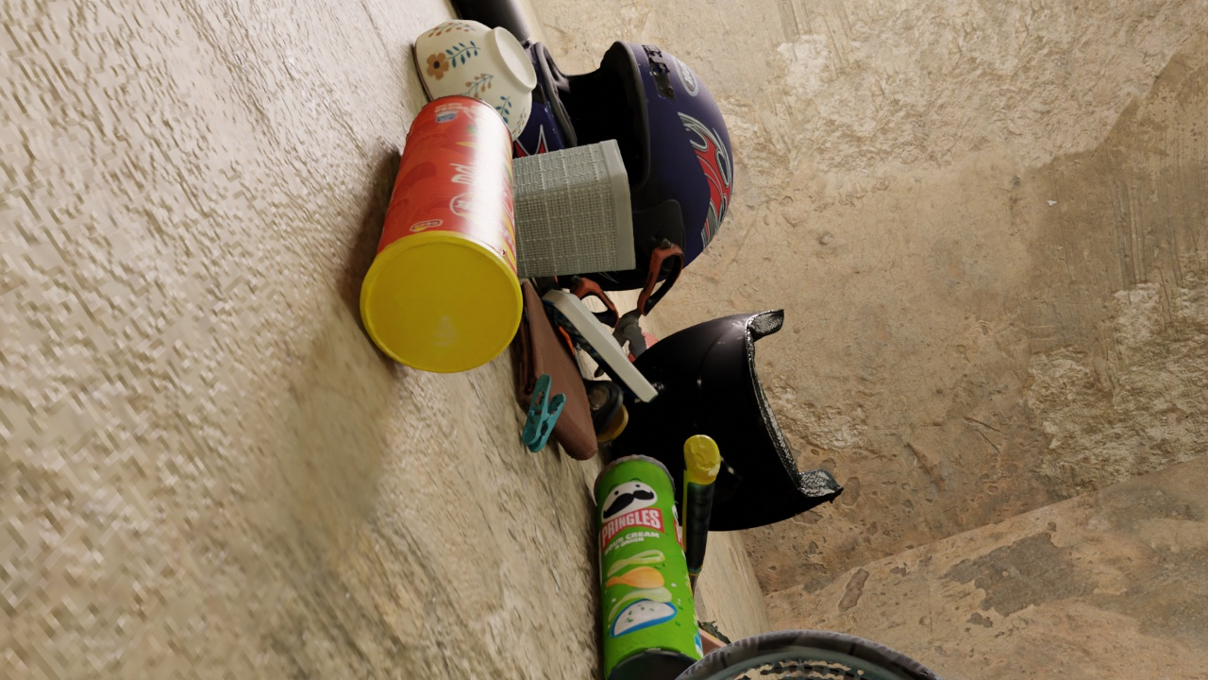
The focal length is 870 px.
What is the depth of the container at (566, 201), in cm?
73.9
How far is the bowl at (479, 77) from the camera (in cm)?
71.9
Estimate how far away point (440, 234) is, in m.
0.44
